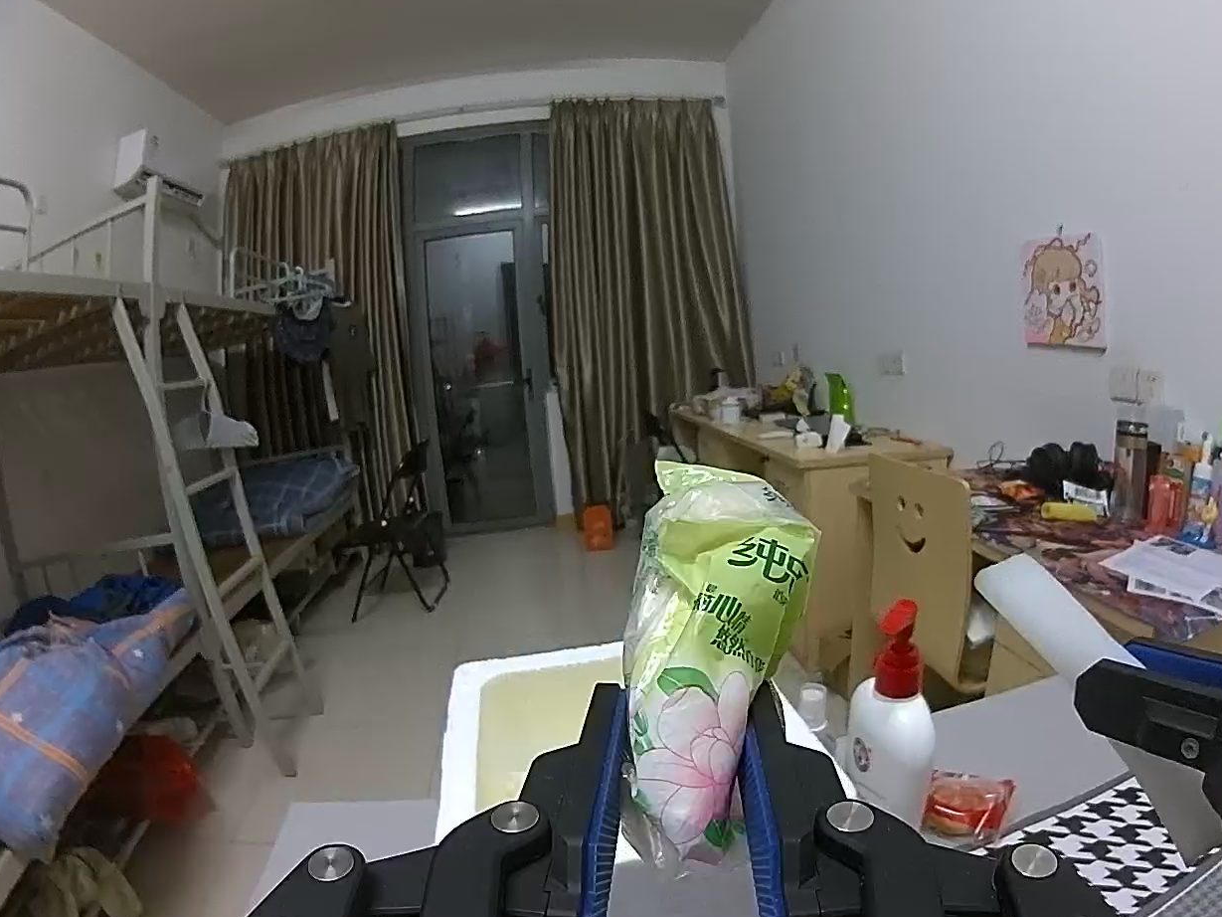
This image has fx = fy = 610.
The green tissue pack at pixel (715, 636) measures 2.6 cm across.
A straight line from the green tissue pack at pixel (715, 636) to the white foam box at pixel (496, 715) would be 26.3 cm long.
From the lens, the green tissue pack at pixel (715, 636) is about 10.6 cm away.
